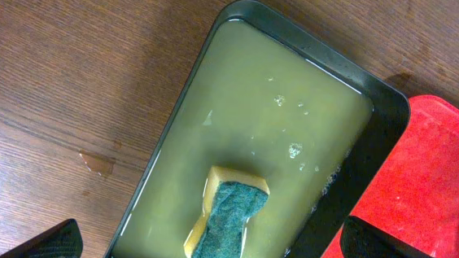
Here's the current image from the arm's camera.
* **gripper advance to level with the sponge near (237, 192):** 5 inches
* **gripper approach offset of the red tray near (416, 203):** 7 inches
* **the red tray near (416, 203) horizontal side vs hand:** Right
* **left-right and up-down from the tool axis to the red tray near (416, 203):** 9 inches to the right, 5 inches down
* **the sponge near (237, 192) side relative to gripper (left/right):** Right
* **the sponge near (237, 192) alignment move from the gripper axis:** 1 inch to the right, 3 inches down
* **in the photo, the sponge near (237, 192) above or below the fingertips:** Above
